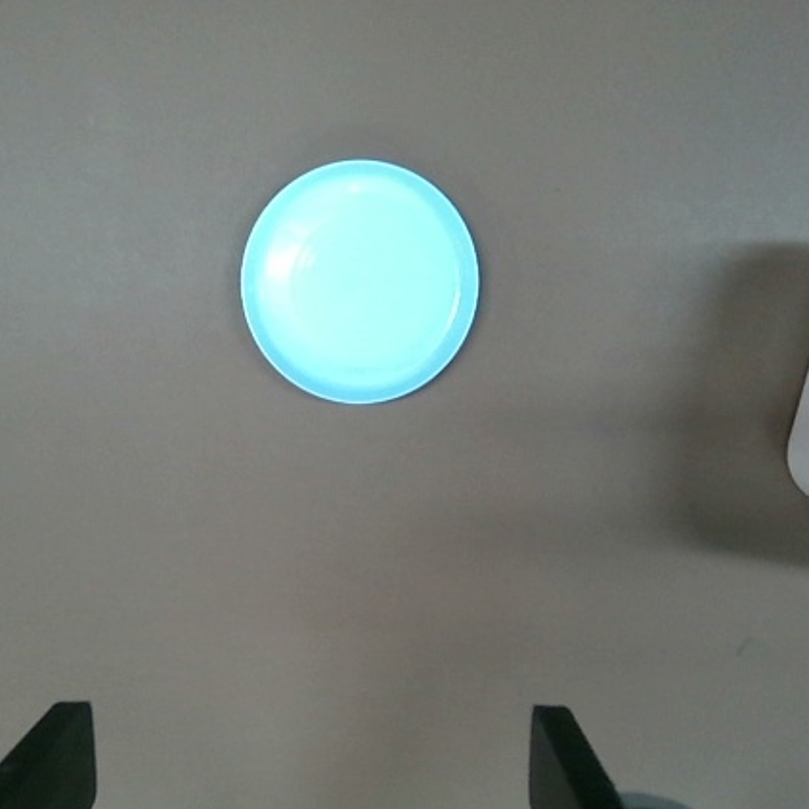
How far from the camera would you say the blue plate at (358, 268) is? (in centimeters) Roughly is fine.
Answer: The distance from the camera to the blue plate at (358, 268) is 59 centimeters.
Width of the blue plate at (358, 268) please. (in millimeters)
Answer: Width-wise, the blue plate at (358, 268) comes in at 185 millimeters.
